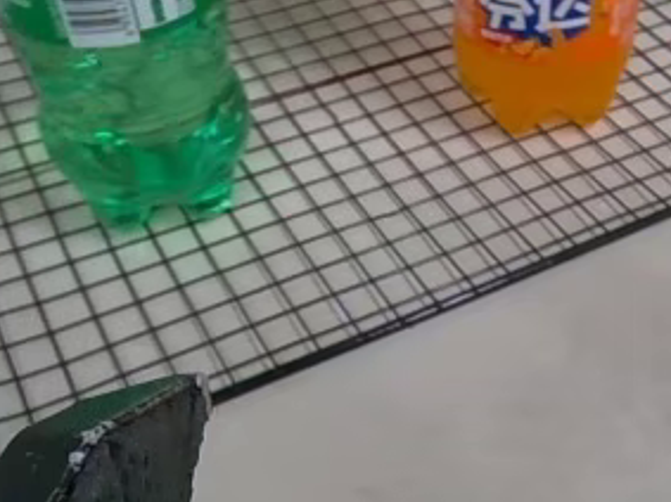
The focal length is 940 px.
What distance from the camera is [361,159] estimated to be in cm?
31.1

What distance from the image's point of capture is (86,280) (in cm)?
27.8

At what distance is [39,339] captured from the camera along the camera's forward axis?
10.32 inches

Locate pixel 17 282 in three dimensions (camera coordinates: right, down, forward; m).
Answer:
(-0.090, 0.010, 0.278)

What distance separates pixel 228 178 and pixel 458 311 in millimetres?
83

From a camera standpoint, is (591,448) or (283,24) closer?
(591,448)

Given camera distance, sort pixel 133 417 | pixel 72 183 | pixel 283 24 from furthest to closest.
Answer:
pixel 283 24
pixel 72 183
pixel 133 417

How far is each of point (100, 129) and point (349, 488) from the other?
0.119m

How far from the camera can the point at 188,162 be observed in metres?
0.279

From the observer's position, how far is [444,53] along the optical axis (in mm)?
351

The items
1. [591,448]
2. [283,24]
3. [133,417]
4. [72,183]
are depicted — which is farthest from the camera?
[283,24]

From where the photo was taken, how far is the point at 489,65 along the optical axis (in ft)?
0.981

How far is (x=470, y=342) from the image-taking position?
25.0 centimetres

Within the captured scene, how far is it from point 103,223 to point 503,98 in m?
0.131

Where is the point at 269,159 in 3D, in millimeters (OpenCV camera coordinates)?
(-21, -29, 313)

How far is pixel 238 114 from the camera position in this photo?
0.290 metres

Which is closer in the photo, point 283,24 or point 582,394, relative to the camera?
point 582,394

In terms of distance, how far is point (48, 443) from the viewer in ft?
0.254

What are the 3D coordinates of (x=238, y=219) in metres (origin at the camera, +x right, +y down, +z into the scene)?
(-0.029, -0.009, 0.294)

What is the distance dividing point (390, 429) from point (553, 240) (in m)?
0.086

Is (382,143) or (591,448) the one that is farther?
(382,143)

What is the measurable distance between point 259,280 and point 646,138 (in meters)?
0.141
